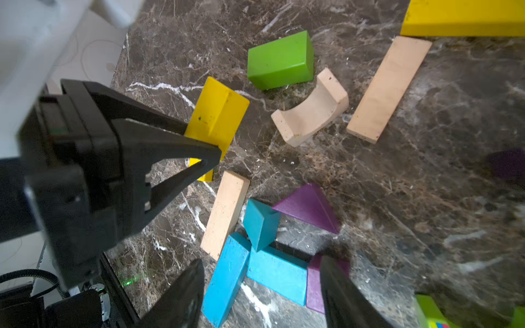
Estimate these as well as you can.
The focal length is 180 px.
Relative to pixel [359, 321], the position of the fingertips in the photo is higher.
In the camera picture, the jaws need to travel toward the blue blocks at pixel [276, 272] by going down.
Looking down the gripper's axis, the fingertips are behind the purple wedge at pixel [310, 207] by 53 millimetres.
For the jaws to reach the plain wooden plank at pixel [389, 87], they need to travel 97 millimetres right, 73 millimetres up and 88 millimetres forward.
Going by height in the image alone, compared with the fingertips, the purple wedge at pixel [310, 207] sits higher.
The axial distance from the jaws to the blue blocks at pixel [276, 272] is 46 millimetres.
